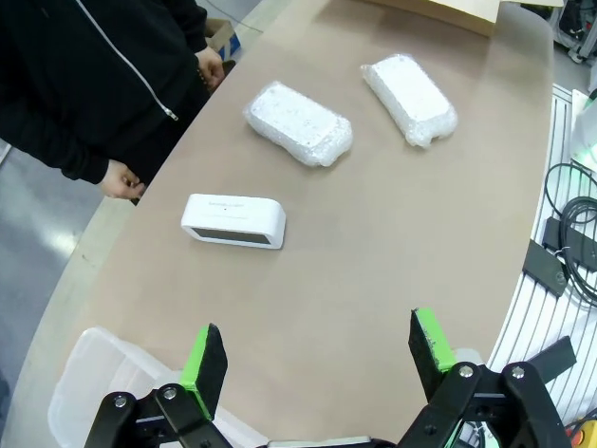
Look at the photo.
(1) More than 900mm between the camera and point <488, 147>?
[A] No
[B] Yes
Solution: A
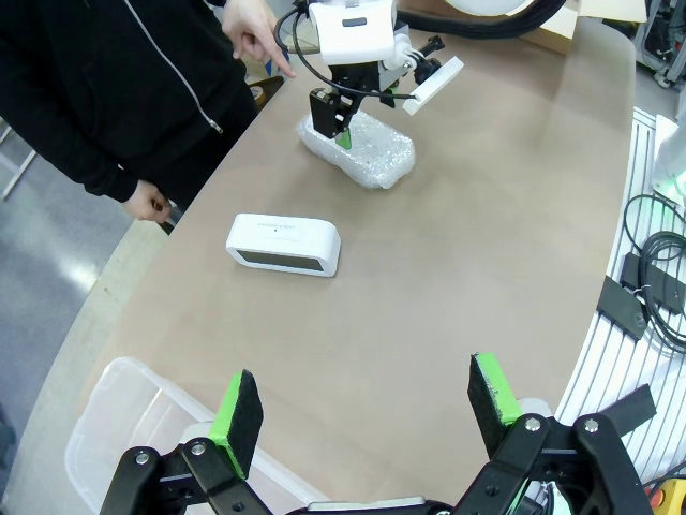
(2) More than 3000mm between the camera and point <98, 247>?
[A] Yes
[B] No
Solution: B
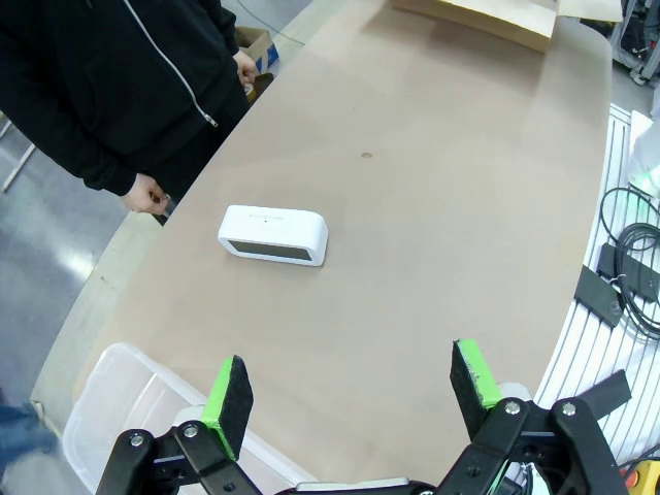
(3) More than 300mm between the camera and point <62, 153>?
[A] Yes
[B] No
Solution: A
